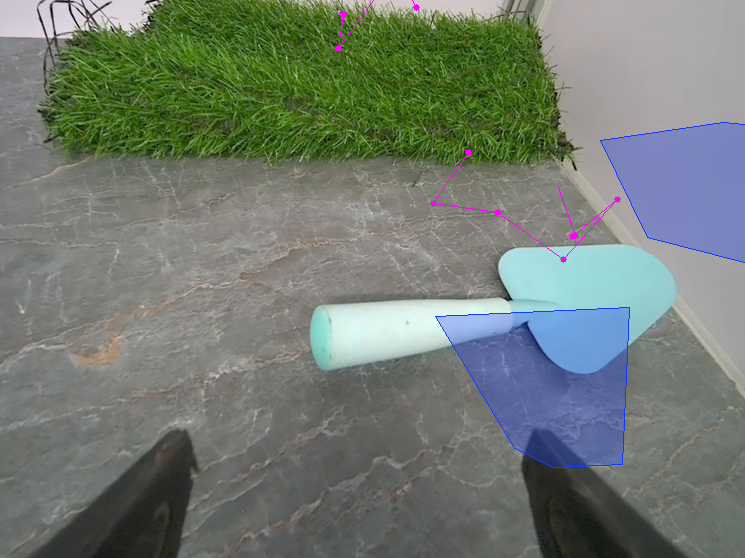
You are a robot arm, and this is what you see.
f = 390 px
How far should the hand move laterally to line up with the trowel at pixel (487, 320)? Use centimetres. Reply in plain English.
For the trowel at pixel (487, 320): 6.4 cm right.
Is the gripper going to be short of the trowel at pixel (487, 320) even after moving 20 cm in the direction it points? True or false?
False
